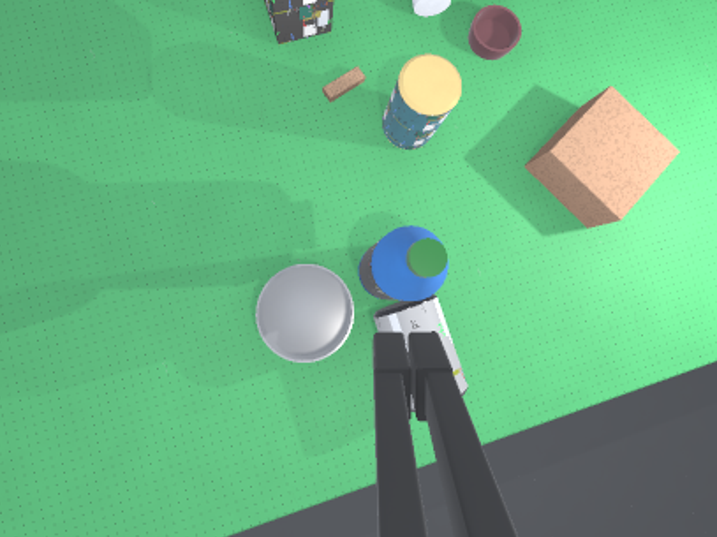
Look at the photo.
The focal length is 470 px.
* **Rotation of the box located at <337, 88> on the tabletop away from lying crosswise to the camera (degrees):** 35 deg
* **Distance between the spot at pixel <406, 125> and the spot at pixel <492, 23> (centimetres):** 23 cm
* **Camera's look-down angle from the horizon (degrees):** 84 deg
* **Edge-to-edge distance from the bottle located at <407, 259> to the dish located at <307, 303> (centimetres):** 2 cm
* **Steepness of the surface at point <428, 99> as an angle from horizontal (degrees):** 1 deg
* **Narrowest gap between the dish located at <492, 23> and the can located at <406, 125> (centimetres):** 10 cm
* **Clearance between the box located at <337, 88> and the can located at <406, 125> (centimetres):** 4 cm
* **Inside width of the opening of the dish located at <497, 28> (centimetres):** 6 cm
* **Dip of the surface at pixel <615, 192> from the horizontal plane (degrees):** 0 deg
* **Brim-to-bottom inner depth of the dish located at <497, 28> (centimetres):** 2 cm
